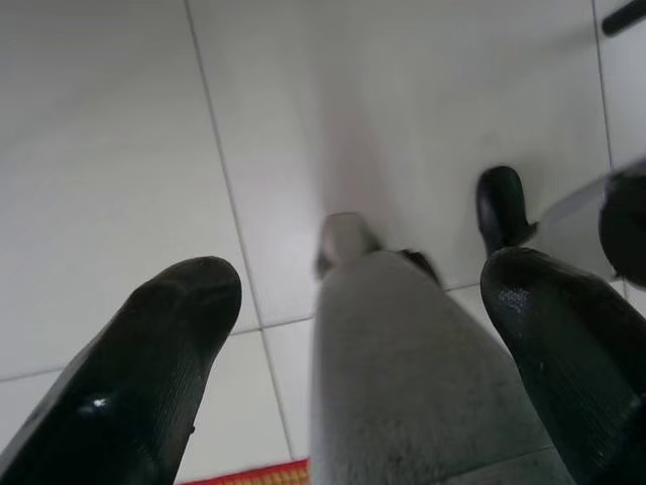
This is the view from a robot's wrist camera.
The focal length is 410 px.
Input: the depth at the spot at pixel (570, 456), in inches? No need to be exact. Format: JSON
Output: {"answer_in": 3}
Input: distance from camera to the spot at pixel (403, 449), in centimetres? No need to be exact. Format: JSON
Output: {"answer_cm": 9}
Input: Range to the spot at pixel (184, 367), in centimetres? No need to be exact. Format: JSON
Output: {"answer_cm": 7}
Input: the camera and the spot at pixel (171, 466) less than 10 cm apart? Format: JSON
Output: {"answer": true}
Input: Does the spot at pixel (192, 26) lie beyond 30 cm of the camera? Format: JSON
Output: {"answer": true}
